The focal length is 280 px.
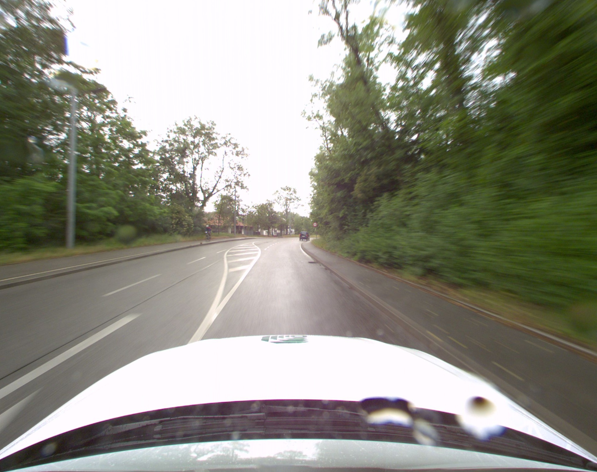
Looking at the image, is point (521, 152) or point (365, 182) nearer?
point (521, 152)

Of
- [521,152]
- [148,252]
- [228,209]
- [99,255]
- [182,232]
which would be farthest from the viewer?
[228,209]

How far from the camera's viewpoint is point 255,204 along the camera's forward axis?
208 feet

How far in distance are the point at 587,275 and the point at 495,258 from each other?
159cm

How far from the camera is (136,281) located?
8.06 metres

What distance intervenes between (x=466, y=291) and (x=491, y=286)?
1.47ft

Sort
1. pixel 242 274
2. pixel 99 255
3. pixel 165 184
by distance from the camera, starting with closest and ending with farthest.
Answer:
pixel 242 274
pixel 99 255
pixel 165 184

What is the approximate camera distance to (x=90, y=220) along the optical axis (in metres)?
16.6

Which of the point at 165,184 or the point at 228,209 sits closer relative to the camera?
the point at 165,184

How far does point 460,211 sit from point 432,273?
1902mm

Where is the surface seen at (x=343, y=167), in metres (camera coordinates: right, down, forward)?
(2.73, -4.12, 17.31)

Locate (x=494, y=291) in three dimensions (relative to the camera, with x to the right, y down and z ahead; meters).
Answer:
(3.51, 0.99, 5.33)

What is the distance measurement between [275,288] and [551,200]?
19.1ft

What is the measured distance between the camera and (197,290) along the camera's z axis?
6.96 m

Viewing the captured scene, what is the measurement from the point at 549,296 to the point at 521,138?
4164 millimetres

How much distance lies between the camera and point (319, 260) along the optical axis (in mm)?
13966

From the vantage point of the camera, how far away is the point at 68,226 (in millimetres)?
16139

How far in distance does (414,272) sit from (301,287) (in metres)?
3.17

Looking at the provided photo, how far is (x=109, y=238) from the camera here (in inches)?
700

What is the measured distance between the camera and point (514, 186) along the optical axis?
650 cm

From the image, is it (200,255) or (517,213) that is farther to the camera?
(200,255)

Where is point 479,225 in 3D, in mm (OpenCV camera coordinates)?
(3746, -224, 6108)

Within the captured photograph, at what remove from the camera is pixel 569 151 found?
5773 millimetres
